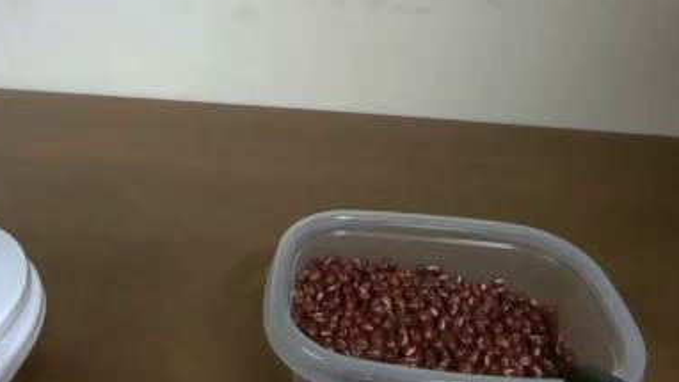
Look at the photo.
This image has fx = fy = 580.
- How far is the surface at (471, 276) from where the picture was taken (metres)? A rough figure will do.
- It's about 0.33 metres away.
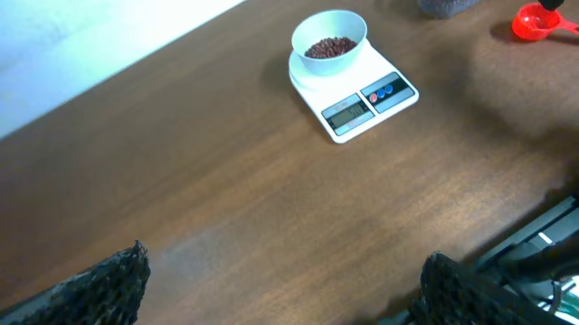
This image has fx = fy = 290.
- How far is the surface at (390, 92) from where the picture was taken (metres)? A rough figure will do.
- It's about 0.47 metres away.
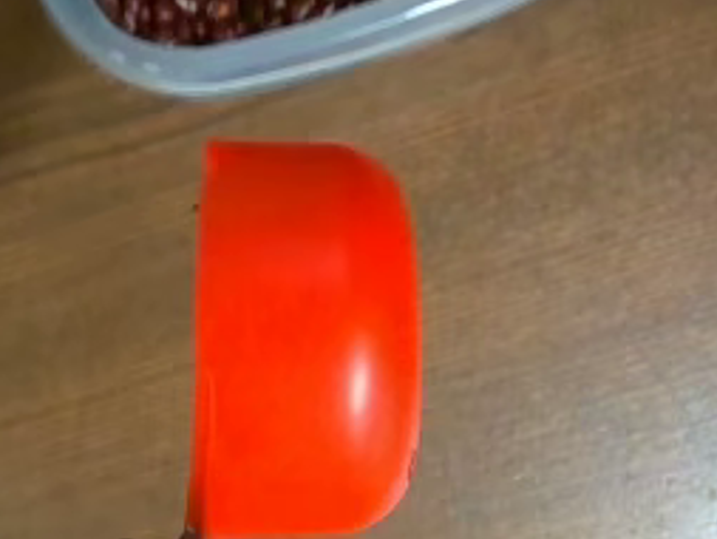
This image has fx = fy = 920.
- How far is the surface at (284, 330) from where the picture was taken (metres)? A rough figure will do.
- It's about 0.09 metres away.
